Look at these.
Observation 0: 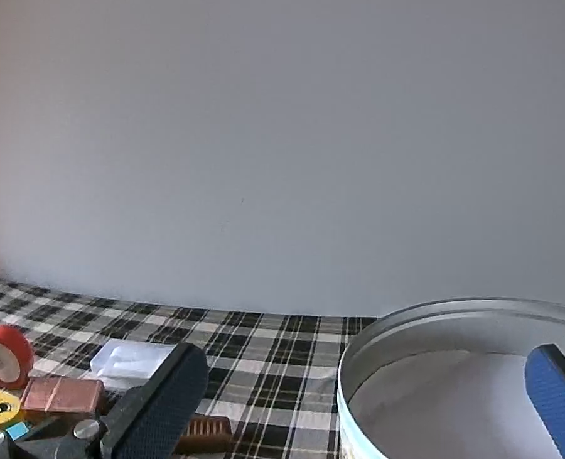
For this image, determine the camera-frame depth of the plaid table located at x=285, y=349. About 37.9 centimetres
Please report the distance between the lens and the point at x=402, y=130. About 40.1 centimetres
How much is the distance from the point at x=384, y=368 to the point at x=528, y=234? About 25.9 centimetres
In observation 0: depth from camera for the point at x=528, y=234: About 39.7 centimetres
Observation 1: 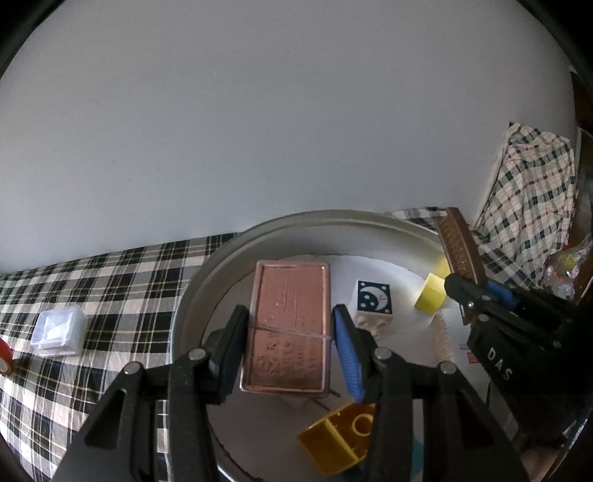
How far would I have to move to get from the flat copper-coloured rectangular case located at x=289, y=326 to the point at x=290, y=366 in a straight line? About 2.0 centimetres
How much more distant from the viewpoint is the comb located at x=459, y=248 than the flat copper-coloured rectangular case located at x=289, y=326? About 3.2 centimetres
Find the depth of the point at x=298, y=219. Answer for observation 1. About 23.0 centimetres
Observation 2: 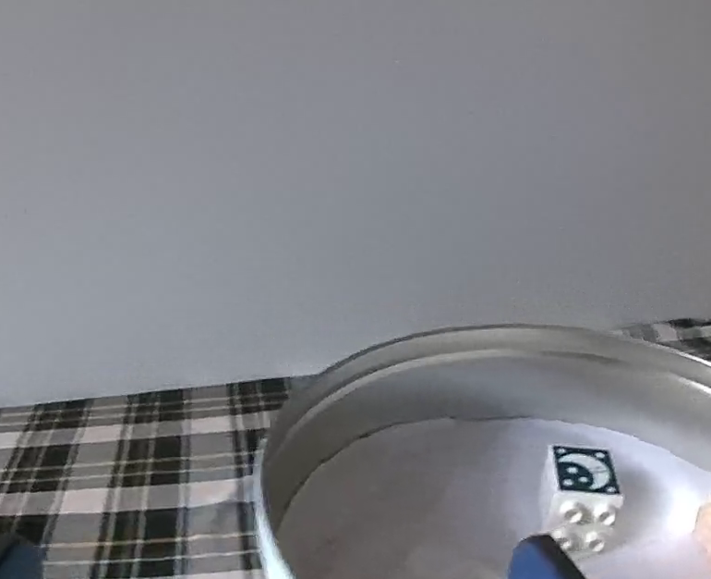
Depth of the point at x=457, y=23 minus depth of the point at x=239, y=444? About 5.1 centimetres
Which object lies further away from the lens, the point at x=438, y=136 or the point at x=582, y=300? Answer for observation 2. The point at x=582, y=300
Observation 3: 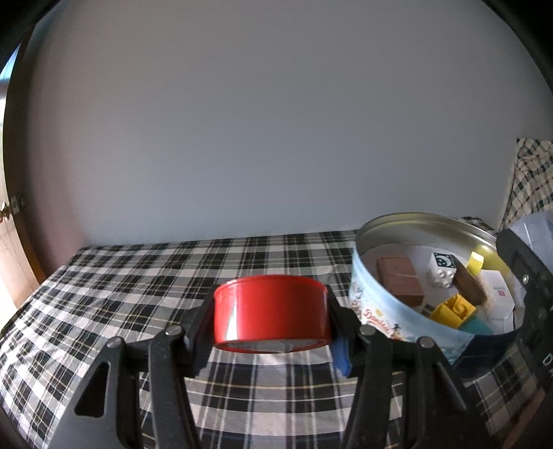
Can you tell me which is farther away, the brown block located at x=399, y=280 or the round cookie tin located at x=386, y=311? The brown block
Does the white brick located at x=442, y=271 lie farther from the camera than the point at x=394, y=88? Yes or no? No
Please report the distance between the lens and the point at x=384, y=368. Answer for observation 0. About 29.7 centimetres
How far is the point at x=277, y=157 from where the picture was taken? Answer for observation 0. About 43.3 centimetres
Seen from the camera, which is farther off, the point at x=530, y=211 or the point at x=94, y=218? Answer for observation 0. The point at x=94, y=218
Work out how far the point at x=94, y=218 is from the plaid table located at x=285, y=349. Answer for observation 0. About 31.9 centimetres
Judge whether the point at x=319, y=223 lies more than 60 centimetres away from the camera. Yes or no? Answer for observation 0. No
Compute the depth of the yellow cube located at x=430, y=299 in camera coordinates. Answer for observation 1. About 19.3 centimetres
